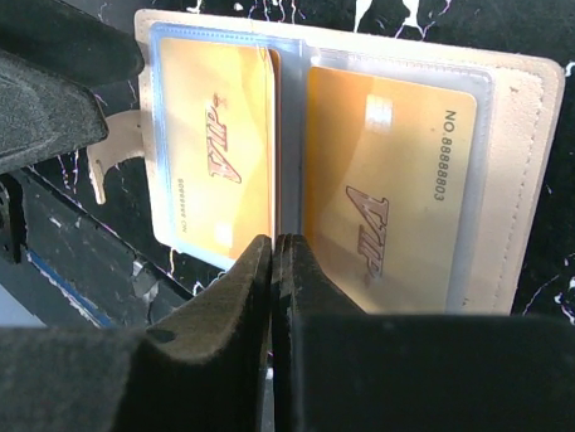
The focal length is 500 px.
Question: how far past pixel (x=40, y=363) is pixel (x=422, y=302), depth-wise
Tell me briefly.
Answer: That's about 4.9 inches.

Question: how far away is pixel (x=427, y=122) from the camera in this shot
Tell me briefly.
Answer: Maybe 5.3 inches.

Question: How much is the distance from pixel (x=3, y=229) to pixel (x=40, y=363)? Tell me briefly.
Answer: Approximately 14.2 inches.

Question: Now determine: pixel (x=37, y=139) or pixel (x=235, y=20), which is farther from the camera? Tell me briefly.
Answer: Pixel (x=235, y=20) is the more distant one.

Question: Find the depth of pixel (x=77, y=260). Tell me briefly.
Answer: Roughly 12.2 inches from the viewpoint.

